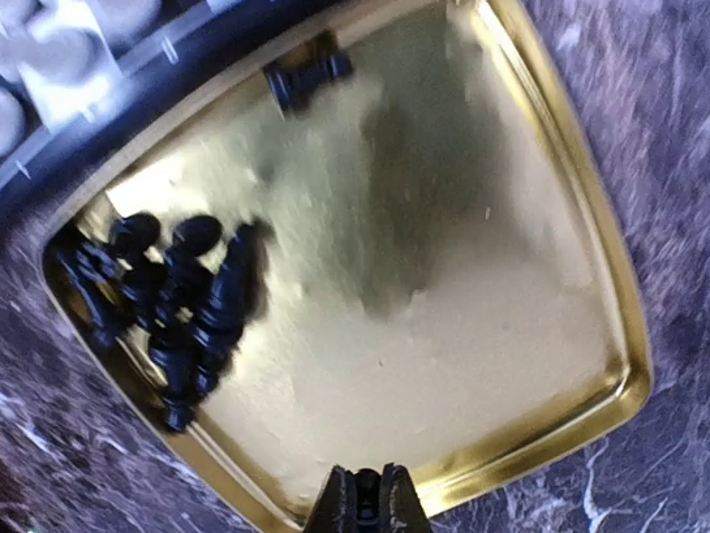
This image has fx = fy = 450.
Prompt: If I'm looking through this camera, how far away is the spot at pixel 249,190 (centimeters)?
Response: Roughly 13 cm.

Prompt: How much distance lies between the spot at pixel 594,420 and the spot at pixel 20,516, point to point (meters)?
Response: Roughly 0.34 m.

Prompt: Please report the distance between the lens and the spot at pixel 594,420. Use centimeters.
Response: Roughly 16 cm.

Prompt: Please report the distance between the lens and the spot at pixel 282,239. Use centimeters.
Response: Roughly 14 cm.

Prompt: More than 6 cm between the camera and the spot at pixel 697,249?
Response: Yes.

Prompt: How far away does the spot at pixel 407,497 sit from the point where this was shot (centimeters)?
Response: Roughly 8 cm.

